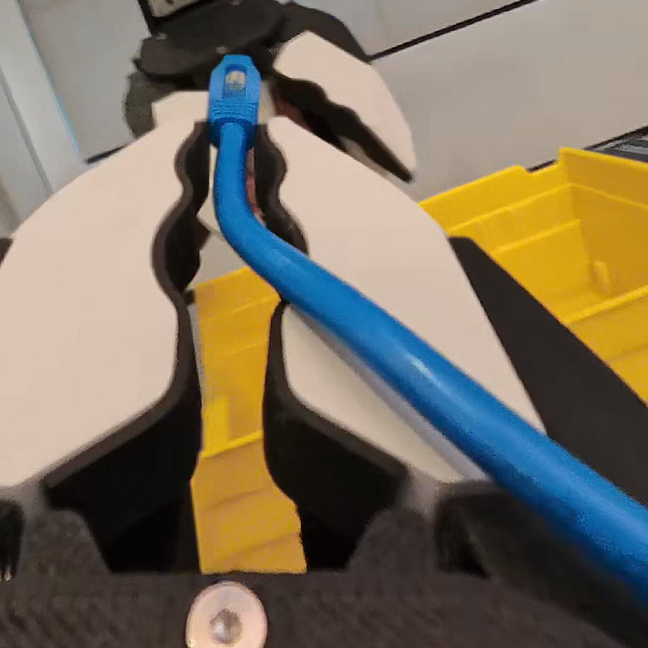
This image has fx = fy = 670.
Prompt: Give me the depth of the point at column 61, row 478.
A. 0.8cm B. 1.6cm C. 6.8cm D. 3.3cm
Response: C

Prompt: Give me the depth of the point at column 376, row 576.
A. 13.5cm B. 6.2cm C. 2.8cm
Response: B

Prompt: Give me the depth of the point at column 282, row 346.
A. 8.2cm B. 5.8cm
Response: A

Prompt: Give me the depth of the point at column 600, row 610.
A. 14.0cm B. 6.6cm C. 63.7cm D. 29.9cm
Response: B

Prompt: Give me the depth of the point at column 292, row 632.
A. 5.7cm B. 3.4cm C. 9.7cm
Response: A

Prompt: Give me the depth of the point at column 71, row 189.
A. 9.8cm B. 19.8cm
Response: A

